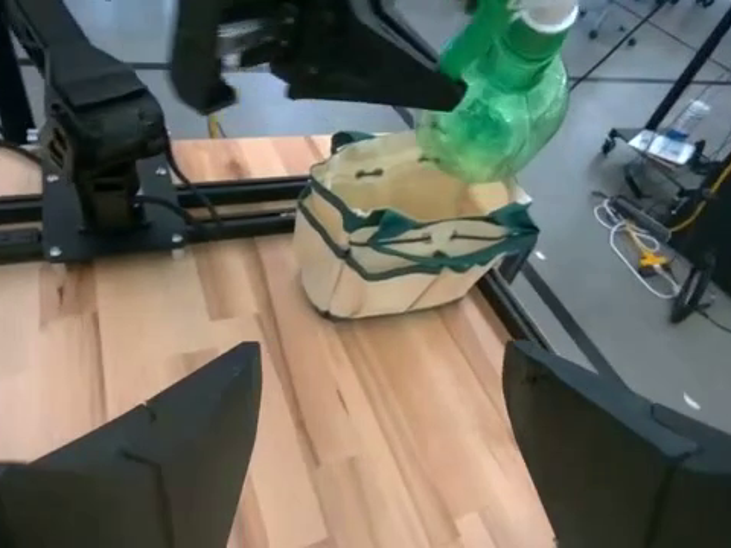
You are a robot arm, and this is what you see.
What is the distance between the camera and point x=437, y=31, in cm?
It's 355.3 centimetres away.
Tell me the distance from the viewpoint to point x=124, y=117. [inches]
Maybe 14.9 inches.
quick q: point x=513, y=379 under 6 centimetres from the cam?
No
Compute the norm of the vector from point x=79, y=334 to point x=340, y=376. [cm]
It comes to 22.6 centimetres.
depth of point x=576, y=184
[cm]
I'd say 254.7 centimetres.
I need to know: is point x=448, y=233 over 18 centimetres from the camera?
Yes
